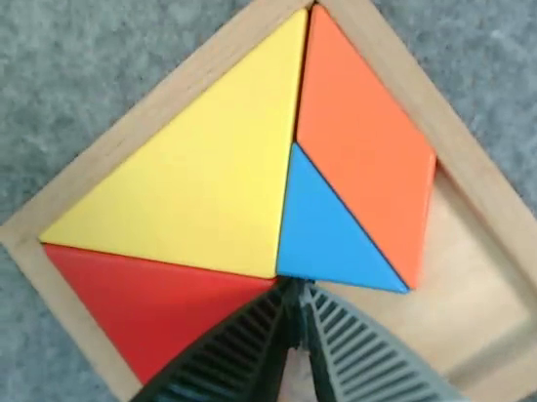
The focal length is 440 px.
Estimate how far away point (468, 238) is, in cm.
11.6
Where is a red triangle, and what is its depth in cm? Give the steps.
Location: (152, 307)
Opposite edges: (140, 381), (159, 262)
Span in the image = √((159 - 140)² + (381 - 262)²) = 121 px
True span ≈ 3.5 cm
Distance from the camera = focal length · true span / span in the image = 440 · 3.5 / 121 = 12.7 cm
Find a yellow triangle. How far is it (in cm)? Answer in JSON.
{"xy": [196, 199], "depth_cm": 12.0}
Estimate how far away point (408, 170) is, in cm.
11.0
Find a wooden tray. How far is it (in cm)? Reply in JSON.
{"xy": [502, 316], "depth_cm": 11.7}
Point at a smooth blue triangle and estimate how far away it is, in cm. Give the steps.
Location: (326, 246)
Opposite edges: (277, 273), (352, 216)
Span in the image = √((352 - 277)² + (273 - 216)²) = 94 px
True span ≈ 2.5 cm
Distance from the camera = focal length · true span / span in the image = 440 · 2.5 / 94 = 11.7 cm
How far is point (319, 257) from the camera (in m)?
0.115
